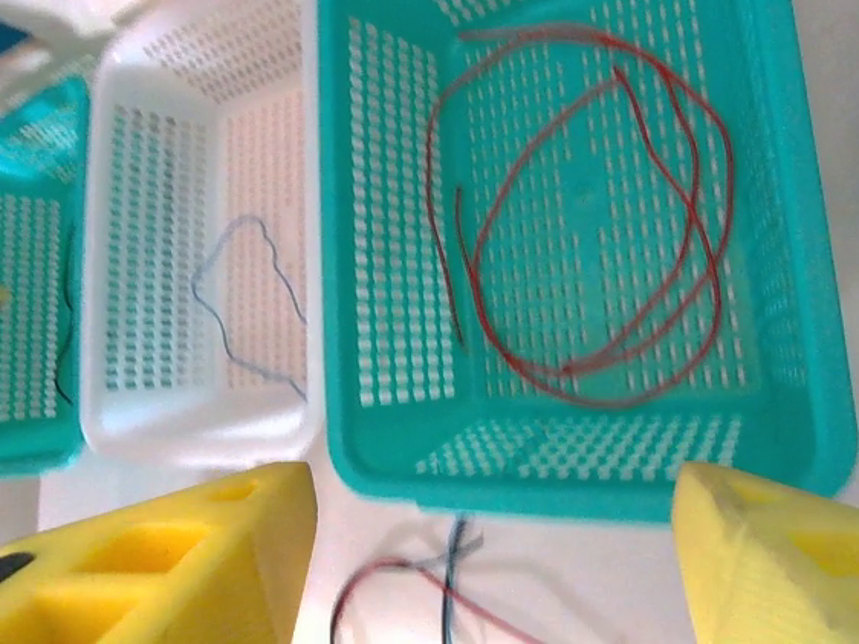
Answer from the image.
- How deep is the perforated teal plastic basket at (436, 426) relative to the fingertips, in the gripper's pointing direction? (in cm) A rough figure will do.
- About 23 centimeters.
- How far across, left or right, is the perforated teal plastic basket at (436, 426) from the jaws? (in cm) A rough figure will do.
- Left 4 centimeters.
